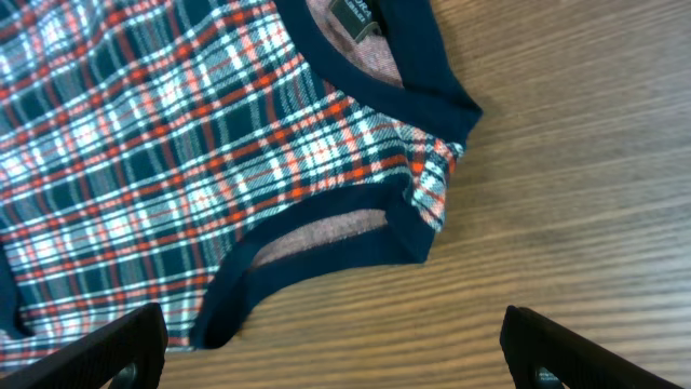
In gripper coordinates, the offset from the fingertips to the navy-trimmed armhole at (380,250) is 2cm to the right, 5cm down and 11cm forward.
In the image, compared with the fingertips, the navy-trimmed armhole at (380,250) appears higher.
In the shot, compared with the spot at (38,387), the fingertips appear higher.
